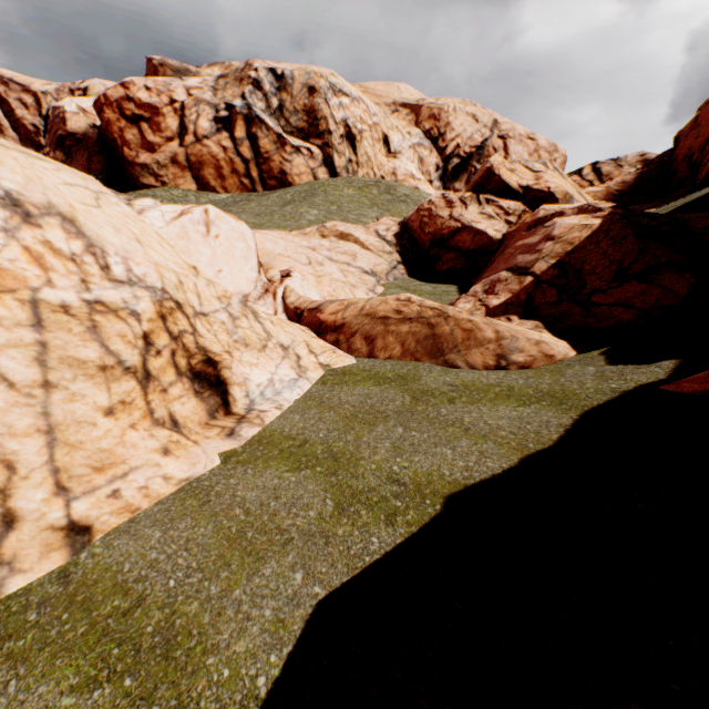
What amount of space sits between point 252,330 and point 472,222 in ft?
46.7

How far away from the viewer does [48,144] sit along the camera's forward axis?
43.1m

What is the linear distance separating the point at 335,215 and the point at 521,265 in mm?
18538

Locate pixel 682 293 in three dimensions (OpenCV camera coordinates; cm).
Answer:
(838, -157, 905)

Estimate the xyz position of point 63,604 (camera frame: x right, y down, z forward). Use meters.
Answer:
(-3.21, 2.76, 3.91)

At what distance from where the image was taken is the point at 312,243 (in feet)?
61.6

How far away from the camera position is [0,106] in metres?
49.5

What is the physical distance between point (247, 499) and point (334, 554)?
5.23ft

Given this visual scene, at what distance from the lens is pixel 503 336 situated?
27.4 feet

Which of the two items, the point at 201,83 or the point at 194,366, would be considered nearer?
the point at 194,366

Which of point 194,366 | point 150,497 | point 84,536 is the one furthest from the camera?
point 194,366

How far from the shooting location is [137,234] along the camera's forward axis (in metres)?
6.78

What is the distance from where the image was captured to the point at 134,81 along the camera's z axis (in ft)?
123

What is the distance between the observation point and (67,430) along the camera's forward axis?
15.6 feet

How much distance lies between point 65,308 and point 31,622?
3.65 metres

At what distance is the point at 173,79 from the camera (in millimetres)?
39406

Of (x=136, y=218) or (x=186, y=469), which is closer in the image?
(x=186, y=469)

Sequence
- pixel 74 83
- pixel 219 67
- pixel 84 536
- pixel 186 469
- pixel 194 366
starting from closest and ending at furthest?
pixel 84 536 < pixel 186 469 < pixel 194 366 < pixel 74 83 < pixel 219 67

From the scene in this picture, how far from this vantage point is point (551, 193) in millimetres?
19297

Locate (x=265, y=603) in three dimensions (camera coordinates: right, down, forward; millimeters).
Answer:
(-934, 2603, 3711)

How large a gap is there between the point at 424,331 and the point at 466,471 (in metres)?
4.58

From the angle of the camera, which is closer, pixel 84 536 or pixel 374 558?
pixel 374 558

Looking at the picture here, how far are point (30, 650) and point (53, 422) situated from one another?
95.7 inches
